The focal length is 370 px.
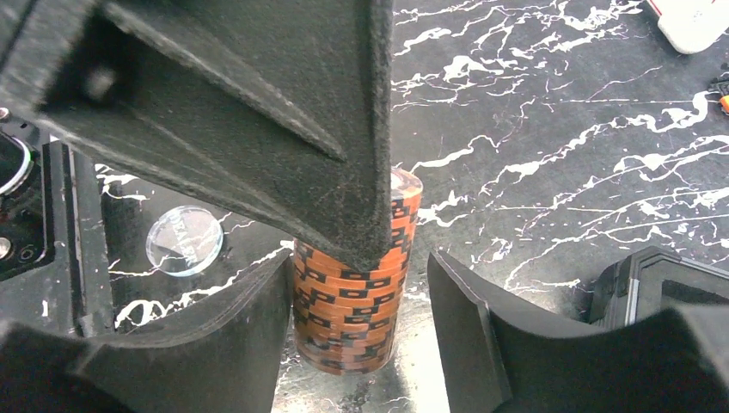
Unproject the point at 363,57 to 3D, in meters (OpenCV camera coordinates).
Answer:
(0.000, -0.028, 0.069)

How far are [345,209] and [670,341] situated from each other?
6.4cm

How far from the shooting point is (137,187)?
0.32 metres

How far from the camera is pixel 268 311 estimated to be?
0.366ft

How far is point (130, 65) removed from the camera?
65mm

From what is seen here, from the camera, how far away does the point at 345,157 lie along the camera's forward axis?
0.264ft

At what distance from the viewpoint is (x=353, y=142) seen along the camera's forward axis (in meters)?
0.08

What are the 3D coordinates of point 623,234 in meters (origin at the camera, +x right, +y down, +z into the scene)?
(0.201, 0.019, 0.287)

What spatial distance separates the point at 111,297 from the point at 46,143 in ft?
0.59

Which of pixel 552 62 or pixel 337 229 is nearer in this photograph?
pixel 337 229

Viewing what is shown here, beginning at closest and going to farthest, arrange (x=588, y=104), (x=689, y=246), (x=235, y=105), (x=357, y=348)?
(x=235, y=105) → (x=357, y=348) → (x=689, y=246) → (x=588, y=104)

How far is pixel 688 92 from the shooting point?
0.34 m

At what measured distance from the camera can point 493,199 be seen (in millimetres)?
304

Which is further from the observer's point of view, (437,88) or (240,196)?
(437,88)

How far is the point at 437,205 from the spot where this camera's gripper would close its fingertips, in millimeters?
168

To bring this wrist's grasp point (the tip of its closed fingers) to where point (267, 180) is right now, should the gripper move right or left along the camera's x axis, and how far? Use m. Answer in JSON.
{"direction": "left", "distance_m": 0.019}

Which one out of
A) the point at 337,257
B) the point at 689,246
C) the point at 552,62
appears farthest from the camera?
the point at 552,62

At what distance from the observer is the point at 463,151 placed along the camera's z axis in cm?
32.5

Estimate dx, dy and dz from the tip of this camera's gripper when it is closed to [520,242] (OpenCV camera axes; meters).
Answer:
(0.122, 0.006, 0.138)

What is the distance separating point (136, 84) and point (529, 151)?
31.7 cm

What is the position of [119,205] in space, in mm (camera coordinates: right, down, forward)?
(-210, -4, 315)

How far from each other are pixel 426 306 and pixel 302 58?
0.23m

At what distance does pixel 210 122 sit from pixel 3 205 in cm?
36.6

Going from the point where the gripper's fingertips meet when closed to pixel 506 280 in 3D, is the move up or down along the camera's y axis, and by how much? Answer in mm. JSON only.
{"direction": "down", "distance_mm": 33}

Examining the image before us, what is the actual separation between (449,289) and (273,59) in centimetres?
7.9

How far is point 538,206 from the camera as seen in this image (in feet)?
0.98
